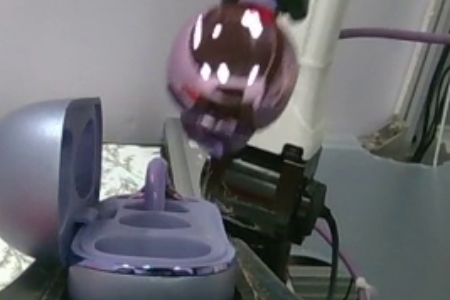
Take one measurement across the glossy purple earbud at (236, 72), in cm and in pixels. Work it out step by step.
True size: about 1.8 cm
Edge pixels: (175, 99), (293, 49)
Size in pixels = sqrt((293 - 175)^2 + (99 - 49)^2) = 128 px
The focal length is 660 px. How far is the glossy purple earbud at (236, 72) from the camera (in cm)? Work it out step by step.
Distance = focal length * true size / size in pixels = 660 * 1.8 / 128 = 9.3 cm
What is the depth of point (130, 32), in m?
0.731
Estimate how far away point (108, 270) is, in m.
0.098
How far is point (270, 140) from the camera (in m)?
0.460
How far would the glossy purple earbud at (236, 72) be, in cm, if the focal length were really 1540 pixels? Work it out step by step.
Distance = focal length * true size / size in pixels = 1540 * 1.8 / 128 = 21.7 cm
